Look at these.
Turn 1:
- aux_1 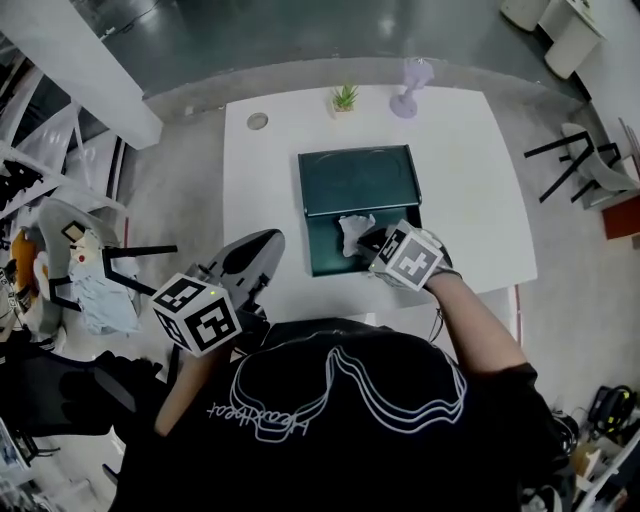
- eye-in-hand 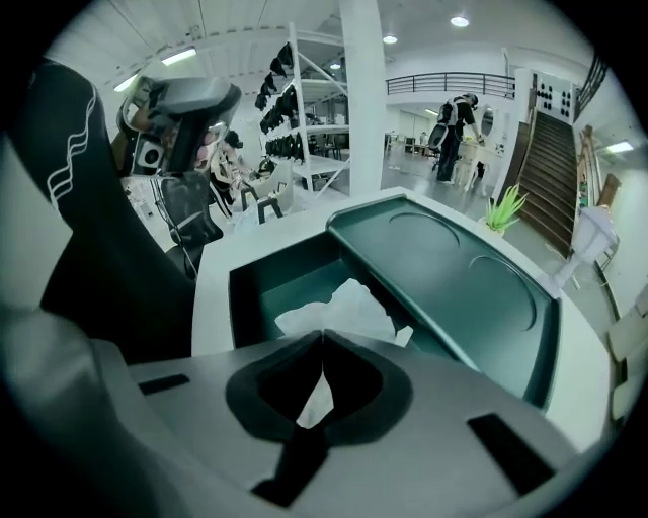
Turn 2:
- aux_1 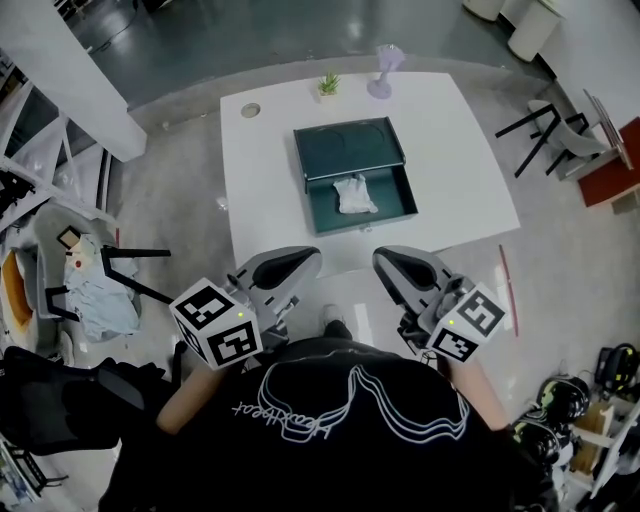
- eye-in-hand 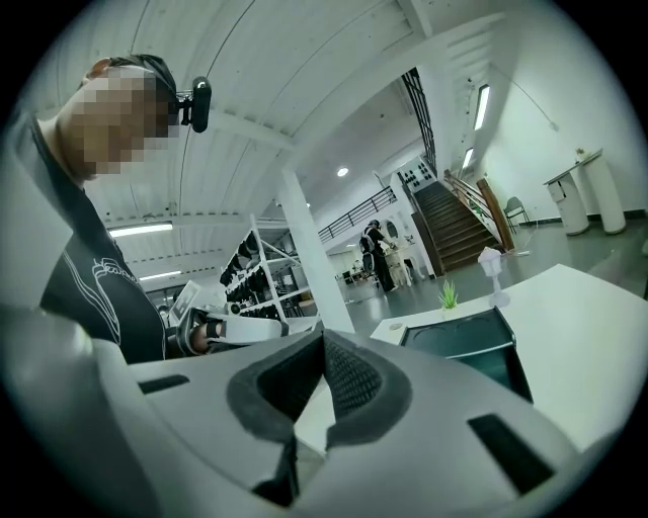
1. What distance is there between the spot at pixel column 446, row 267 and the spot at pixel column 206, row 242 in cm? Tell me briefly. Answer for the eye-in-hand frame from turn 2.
Looks like 510.1 cm.
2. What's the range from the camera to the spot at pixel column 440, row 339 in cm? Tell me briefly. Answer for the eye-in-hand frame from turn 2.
Close to 26.2 cm.
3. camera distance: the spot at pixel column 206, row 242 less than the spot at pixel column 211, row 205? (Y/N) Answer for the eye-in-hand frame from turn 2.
N.
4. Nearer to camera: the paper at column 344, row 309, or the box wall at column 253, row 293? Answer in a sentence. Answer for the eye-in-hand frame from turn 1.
It's the paper.
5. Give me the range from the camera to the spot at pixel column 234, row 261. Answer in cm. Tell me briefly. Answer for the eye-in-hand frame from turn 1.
About 25.4 cm from the camera.
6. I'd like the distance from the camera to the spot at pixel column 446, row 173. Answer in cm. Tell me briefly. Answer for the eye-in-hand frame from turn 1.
About 197.9 cm from the camera.
